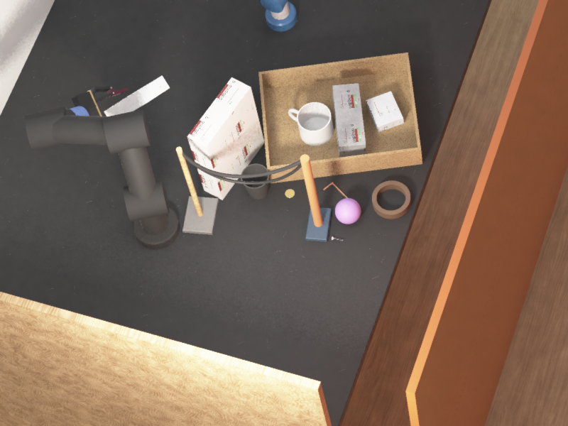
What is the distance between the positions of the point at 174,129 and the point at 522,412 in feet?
4.185

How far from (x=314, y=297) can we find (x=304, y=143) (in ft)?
1.472

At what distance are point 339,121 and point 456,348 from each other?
77.3 centimetres

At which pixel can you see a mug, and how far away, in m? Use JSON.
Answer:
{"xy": [314, 123], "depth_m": 4.957}

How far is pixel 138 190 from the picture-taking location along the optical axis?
4664 mm

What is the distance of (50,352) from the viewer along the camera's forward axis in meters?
4.594

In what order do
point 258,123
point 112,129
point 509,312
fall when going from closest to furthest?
point 112,129
point 258,123
point 509,312

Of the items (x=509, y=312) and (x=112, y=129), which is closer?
(x=112, y=129)

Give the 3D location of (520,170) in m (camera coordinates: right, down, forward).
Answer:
(0.595, -0.106, 4.700)

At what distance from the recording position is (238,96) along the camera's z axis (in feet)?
15.420

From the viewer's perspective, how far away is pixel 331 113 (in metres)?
4.971

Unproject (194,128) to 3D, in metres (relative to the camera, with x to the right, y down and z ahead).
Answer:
(-0.223, -0.212, 4.671)

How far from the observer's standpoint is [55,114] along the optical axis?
4651 mm

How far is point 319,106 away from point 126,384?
2.967ft

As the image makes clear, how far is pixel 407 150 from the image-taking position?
15.773ft

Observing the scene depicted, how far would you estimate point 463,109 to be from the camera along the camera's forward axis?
575.9 centimetres

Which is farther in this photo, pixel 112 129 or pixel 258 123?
pixel 258 123

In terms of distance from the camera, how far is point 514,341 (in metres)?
5.377
